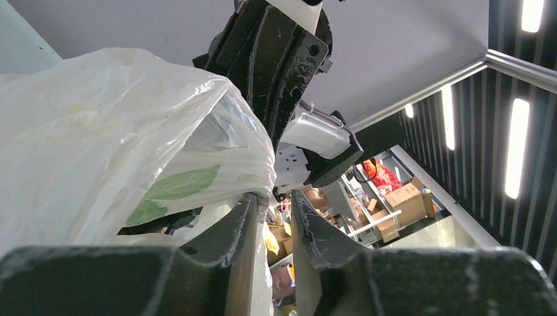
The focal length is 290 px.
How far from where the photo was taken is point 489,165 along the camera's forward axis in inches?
134.26

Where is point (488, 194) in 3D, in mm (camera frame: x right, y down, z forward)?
(2651, 459, 3652)

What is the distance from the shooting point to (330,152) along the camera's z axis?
0.479 m

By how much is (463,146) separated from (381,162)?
128.2 centimetres

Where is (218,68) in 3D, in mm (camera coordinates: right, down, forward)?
(-41, -61, 199)

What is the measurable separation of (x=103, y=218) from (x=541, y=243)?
178.26 inches

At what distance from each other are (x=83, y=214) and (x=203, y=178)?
0.176 ft

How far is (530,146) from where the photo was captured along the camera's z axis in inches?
112.63

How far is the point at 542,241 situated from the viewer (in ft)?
10.749

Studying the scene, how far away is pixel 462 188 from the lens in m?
4.058

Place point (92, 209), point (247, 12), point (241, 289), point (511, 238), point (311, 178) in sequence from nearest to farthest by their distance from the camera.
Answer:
point (241, 289) → point (92, 209) → point (247, 12) → point (311, 178) → point (511, 238)

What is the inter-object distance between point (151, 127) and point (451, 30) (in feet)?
2.909

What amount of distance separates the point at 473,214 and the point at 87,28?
485.1 centimetres

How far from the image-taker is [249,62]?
182 millimetres

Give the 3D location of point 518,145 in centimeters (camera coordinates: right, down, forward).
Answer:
(244.3, -12.8, 294.3)

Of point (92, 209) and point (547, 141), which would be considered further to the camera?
point (547, 141)

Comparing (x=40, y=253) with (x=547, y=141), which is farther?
(x=547, y=141)

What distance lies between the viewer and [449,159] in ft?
13.249

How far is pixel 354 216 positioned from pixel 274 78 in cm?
103.2

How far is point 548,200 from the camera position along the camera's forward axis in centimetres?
297.1

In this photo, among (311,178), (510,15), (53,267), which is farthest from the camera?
(510,15)

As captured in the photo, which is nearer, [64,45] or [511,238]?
[64,45]

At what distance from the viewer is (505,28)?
2.446m
